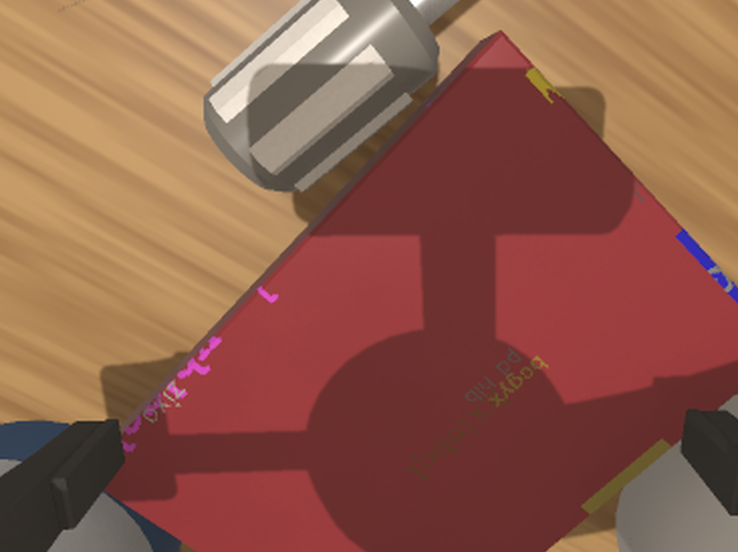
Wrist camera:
Is point (482, 387) left or right of the robot hand? right
Is point (529, 303) left or right of the robot hand? right
If the end effector wanted to touch the box @ (442, 365), how should it shift along each of its own axes? Report lengths in centimeters. Positive means right and up and forward. [+0.8, +0.6, +1.4]
I need the approach-axis distance from the fingertips to the screwdriver. Report lengths in centimeters. 1.1
Along the line the hand is pointing, how far ahead of the fingertips does point (529, 303) lie? Report lengths in centimeters. 1.5
remaining end effector advance to point (482, 387)? Report lengths in centimeters. 1.5
